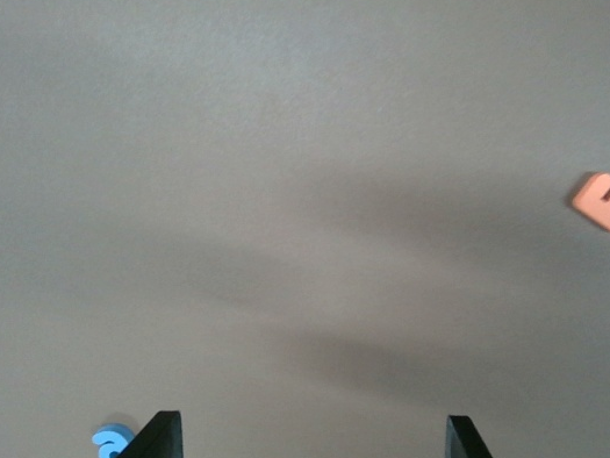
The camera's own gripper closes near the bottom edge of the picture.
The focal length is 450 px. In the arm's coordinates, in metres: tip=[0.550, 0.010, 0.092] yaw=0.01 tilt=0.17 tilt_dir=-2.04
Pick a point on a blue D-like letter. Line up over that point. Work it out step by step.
Blue D-like letter: at (113, 438)
Spot straight below the gripper: (338, 332)
Offset right in the picture ≈ -0.146 m
Offset up in the picture ≈ -0.074 m
Picture right, in the arm's axes = (cos(yaw), sin(yaw)) = (cos(0.01), sin(0.01)) = (1.000, 0.010)
Picture up, in the arm's axes = (-sin(yaw), cos(yaw)) = (-0.010, 1.000)
Move = offset right * picture right + offset up * picture up = -0.146 * (1.000, 0.010) + (-0.074) * (-0.010, 1.000) = (-0.145, -0.075) m
New position = tip + move = (0.550, 0.010) + (-0.145, -0.075) = (0.405, -0.065) m
Length of the move = sqrt((-0.145)^2 + (-0.075)^2) = 0.163 m
Already lined up (within 0.02 m)? 0.163 >= 0.02, so no
